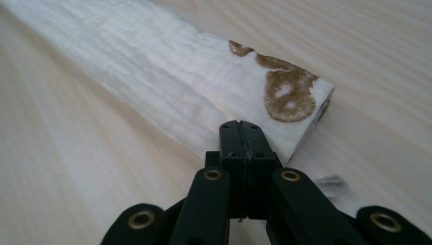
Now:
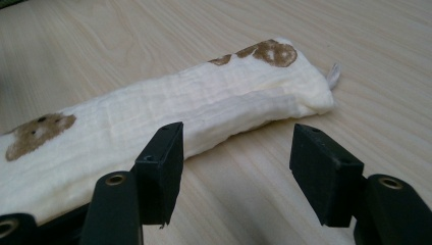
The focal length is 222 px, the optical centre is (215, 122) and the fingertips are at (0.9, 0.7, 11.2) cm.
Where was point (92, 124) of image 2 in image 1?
[107, 6]
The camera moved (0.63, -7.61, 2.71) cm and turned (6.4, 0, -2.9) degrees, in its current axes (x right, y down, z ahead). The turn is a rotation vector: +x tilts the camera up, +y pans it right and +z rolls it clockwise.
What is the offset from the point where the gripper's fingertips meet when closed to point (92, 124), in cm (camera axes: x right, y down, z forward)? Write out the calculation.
Match in image 1: (107, 6)
Lens distortion: small
With the camera's turn undone = (107, 6) rotated by (-6.4, 0, 2.9) degrees = (118, 31)
Parallax in y = 31 − 124 = -93 px
Pixels from centre = 31 − 122 = -91 px
Depth = (focal length × move down − pixels from centre × move ahead) / parallax = (222 × (-7.61) − (-91) × 2.71) / (-93) = (-1689.42 − (-246.61)) / (-93) = -1442.81 / (-93) = 15.5 cm
Right of the camera = (x − centre x) × depth / focal length = (92 − 215) × 15.5 / 222 = -8.6 cm
Down from the camera = (y − centre y) × depth / focal length = (124 − 122) × 15.5 / 222 = 0.1 cm
From the fingertips = (right, down, depth) − fingertips = (-8.6, 0.1, 15.5) − (0.9, 0.7, 11.2) = (-9.5, -0.6, 4.3) cm
Between the fingers? no
